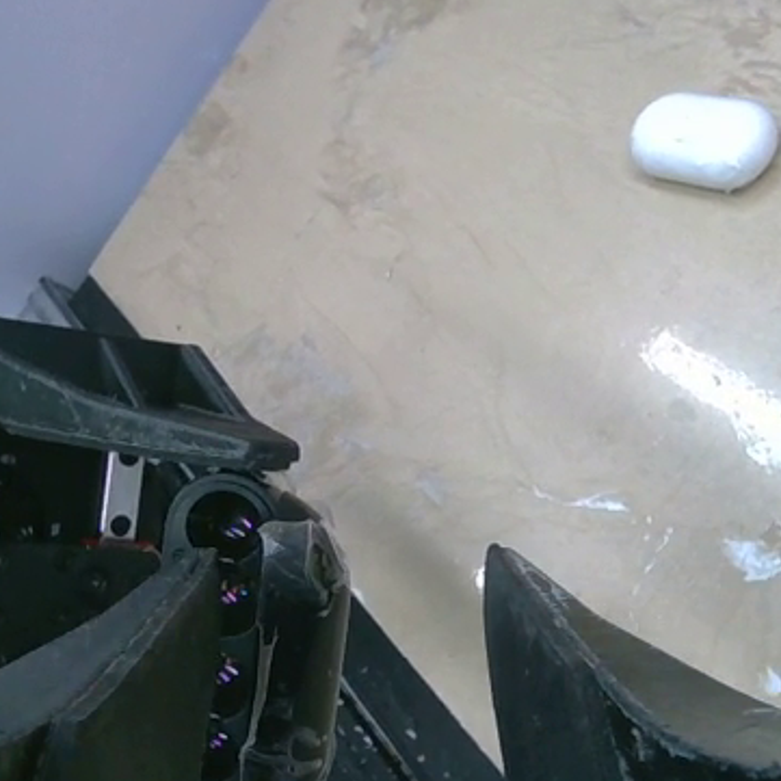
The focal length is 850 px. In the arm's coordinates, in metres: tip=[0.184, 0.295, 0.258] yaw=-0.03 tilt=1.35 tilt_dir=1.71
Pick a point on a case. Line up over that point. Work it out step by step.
Case: at (706, 141)
Spot straight below the gripper: (348, 565)
Gap right in the image ≈ 0.042 m
Gap up in the image ≈ 0.237 m
Image right, in the arm's axes = (cos(yaw), sin(yaw)) = (cos(-0.03), sin(-0.03)) = (1.000, -0.030)
Image up, in the arm's axes = (-sin(yaw), cos(yaw)) = (0.030, 1.000)
Move = gap right × image right + gap up × image up = 0.042 × (1.000, -0.030) + 0.237 × (0.030, 1.000) = (0.049, 0.236) m
Target = tip + move = (0.184, 0.295) + (0.049, 0.236) = (0.233, 0.531) m
Distance to move = √(0.049² + 0.236²) = 0.241 m
Lined up to begin with (within 0.02 m)? 0.241 ≥ 0.02, so no
